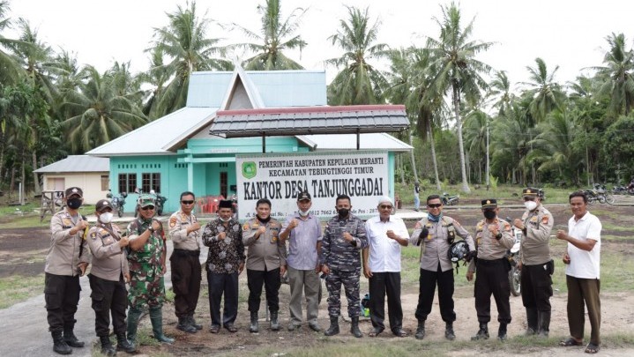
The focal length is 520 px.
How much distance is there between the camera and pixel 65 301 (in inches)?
202

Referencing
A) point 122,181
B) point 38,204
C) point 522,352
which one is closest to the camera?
point 522,352

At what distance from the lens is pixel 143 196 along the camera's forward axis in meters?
20.6

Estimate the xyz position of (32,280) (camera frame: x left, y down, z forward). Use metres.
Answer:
(5.08, 1.82, 9.28)

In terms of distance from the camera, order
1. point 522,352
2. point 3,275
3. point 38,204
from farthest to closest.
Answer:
point 38,204, point 3,275, point 522,352

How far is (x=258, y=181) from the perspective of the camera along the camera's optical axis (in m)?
6.68

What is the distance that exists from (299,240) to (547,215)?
2737 mm

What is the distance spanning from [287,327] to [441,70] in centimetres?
2951

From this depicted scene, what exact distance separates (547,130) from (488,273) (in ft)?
123

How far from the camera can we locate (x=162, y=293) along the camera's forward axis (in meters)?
5.39

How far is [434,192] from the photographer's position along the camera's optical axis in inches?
1420

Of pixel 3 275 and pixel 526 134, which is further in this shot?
pixel 526 134

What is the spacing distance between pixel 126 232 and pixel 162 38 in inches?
1143

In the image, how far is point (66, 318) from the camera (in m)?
5.16

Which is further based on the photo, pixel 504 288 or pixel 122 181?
pixel 122 181

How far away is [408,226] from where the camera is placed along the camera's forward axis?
17.8 m

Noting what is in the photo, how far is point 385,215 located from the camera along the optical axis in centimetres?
594

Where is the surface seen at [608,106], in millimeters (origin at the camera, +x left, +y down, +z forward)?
(-20190, -5002, 36031)

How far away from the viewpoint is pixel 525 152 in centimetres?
4531

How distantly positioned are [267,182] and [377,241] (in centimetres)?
165

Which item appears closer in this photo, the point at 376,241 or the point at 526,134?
the point at 376,241

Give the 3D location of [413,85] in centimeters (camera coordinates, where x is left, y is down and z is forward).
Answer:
(-694, -669, 3762)

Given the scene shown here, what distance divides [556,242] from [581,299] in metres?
8.59
